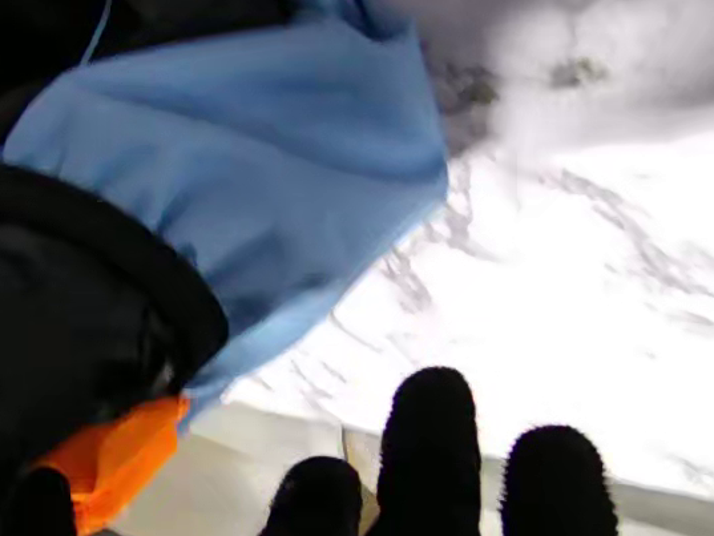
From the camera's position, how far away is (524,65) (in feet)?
0.63

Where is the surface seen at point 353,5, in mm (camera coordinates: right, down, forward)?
(-2, -65, 190)

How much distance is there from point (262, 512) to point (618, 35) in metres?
0.66

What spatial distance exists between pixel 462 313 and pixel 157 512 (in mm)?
583

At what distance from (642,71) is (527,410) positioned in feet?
0.73

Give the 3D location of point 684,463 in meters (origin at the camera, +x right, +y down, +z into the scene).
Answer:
(0.146, 0.091, 0.358)

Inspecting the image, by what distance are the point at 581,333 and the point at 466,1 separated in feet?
0.50

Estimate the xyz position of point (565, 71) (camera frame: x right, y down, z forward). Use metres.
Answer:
(0.048, -0.047, 0.191)

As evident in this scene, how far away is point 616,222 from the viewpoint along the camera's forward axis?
233 mm

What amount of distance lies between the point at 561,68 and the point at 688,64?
0.086 feet

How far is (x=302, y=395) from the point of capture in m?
0.49

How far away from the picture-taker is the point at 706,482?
1.204ft

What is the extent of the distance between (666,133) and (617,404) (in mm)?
167

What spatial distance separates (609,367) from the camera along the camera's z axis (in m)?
0.31

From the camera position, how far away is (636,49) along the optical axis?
0.591 feet

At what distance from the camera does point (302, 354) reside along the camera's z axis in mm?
426

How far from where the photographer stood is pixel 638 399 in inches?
12.64

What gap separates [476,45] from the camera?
193 millimetres
